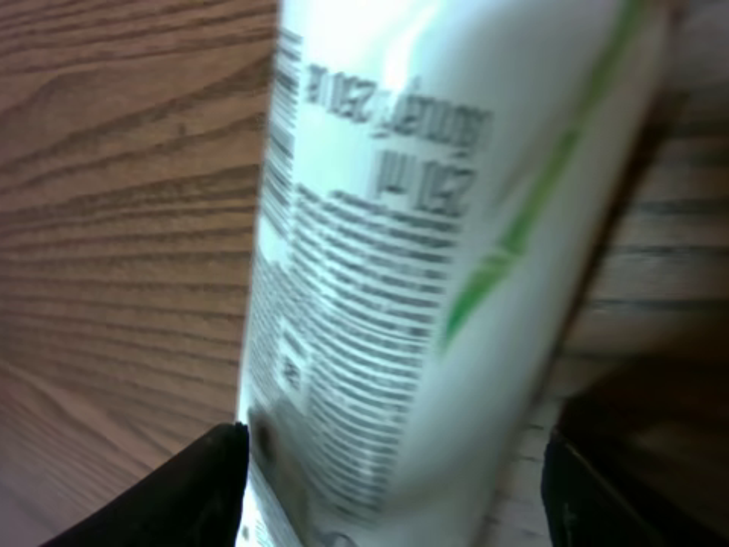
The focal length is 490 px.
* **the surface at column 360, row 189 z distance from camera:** 63mm
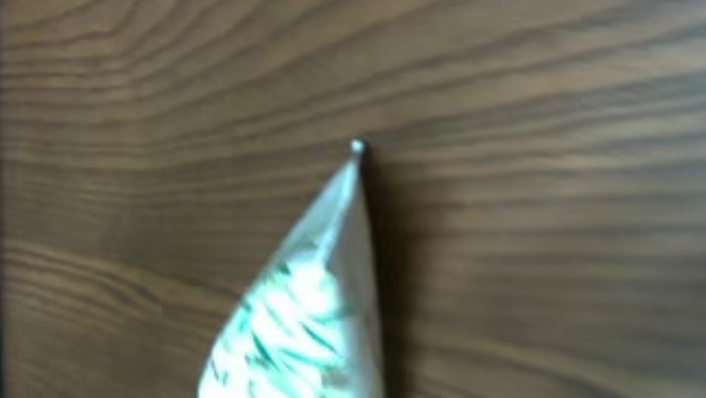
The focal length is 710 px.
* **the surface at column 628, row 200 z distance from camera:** 179mm
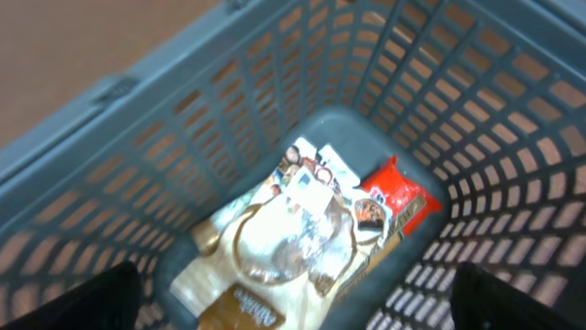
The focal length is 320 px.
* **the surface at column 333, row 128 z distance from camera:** 453mm
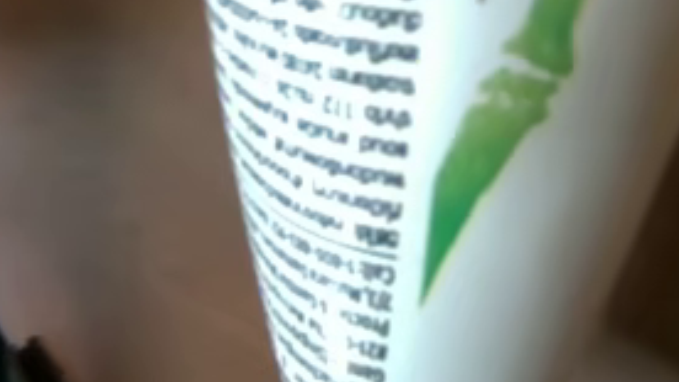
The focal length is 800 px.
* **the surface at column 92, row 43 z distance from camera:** 355mm
